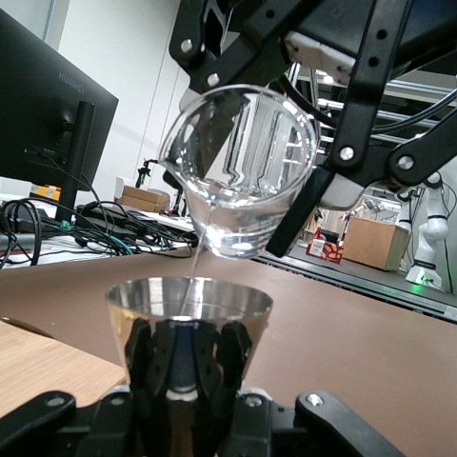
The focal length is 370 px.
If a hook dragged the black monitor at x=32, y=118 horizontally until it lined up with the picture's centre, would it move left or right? Right
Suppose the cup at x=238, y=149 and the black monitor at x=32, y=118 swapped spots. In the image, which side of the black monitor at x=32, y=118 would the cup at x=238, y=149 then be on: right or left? Left
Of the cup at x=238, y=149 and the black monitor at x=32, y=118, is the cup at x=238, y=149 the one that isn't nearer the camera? No
